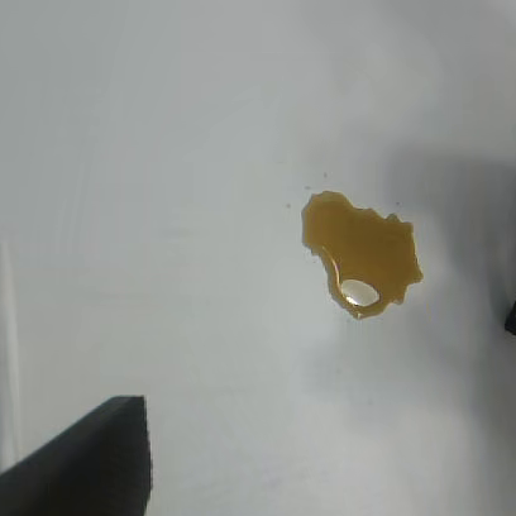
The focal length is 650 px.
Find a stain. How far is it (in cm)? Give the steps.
Position in the image: (366, 249)
Edge pixels: (335, 192), (394, 301)
Size in the image = √((394 − 335)² + (301 − 192)²) = 124 px
Actual size ≈ 6.4 cm
Distance from the camera = focal length × actual size ÷ size in the image = 650 × 6.4 ÷ 124 = 33.5 cm
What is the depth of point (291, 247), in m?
0.306
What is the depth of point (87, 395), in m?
0.264
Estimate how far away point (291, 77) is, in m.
0.300
